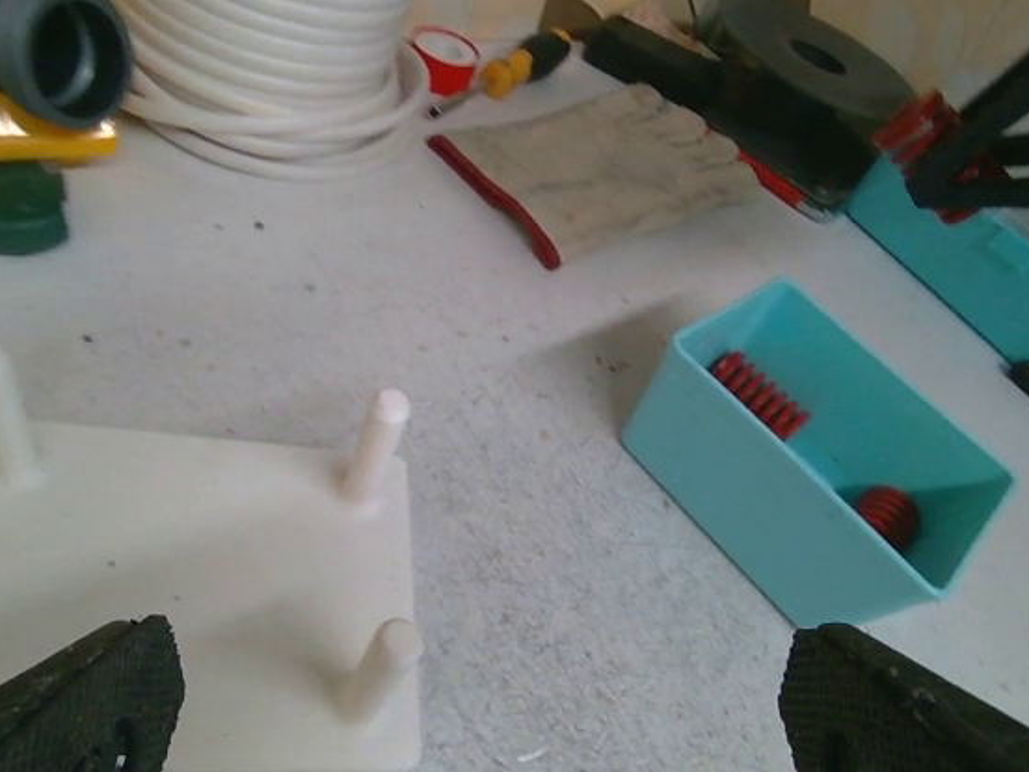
**Can you estimate how wide the teal box at 767,495 actually is?**
13.9 centimetres.

**From where this photo was taken, how far away is the teal box at 767,495?**
30.2 centimetres.

